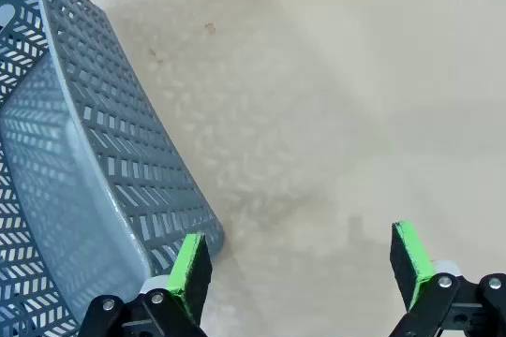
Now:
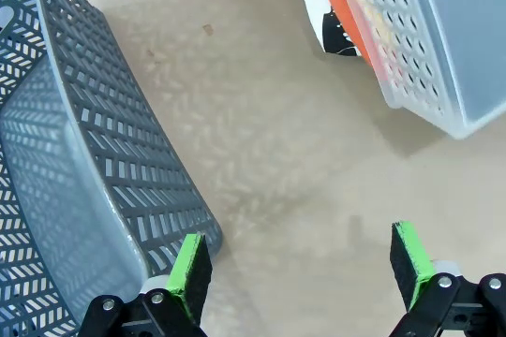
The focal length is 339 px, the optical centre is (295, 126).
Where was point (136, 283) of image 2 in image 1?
[137, 282]
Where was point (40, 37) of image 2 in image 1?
[42, 36]
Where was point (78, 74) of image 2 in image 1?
[80, 72]
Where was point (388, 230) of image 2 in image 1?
[388, 230]
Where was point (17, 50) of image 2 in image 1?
[18, 48]
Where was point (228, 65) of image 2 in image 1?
[230, 64]
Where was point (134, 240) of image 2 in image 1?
[137, 238]
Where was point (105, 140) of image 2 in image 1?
[107, 139]
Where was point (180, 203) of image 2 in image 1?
[182, 202]
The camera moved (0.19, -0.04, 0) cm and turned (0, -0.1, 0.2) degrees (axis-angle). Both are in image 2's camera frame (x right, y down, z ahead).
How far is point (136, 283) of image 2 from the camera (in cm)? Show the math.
In image 1: (137, 282)
Lens distortion: too large to triangulate
Depth by eye: about 24.9 cm
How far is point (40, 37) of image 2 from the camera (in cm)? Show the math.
In image 1: (42, 36)
Lens distortion: too large to triangulate
Depth by eye: about 28.1 cm
